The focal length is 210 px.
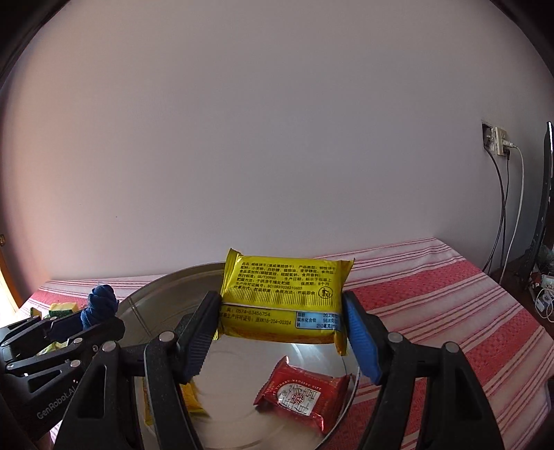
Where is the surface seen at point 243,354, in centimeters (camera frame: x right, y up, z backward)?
(-3.9, -12.9, -20.9)

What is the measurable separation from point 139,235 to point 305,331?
40.2 cm

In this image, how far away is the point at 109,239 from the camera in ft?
1.189

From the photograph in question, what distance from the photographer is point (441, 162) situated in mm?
341

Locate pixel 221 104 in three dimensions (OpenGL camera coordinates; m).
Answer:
(-0.092, 0.215, -0.286)

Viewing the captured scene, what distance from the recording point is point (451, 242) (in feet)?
1.386

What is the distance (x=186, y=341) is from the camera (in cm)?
6.9

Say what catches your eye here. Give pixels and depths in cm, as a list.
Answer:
- yellow snack packet (284,301): 10.7 cm
- red packet (305,393): 13.4 cm

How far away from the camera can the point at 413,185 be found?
1.178ft

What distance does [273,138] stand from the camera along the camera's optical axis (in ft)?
1.037

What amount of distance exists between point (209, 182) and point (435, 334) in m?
0.400

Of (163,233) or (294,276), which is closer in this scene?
(294,276)

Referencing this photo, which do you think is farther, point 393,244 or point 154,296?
point 393,244

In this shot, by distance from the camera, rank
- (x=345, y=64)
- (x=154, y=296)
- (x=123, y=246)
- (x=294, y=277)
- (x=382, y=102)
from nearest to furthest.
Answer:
(x=294, y=277), (x=154, y=296), (x=345, y=64), (x=382, y=102), (x=123, y=246)

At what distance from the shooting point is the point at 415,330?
0.201m

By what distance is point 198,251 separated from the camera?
38.4cm

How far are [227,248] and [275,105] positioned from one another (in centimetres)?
26.4

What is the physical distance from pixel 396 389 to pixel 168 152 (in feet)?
1.306
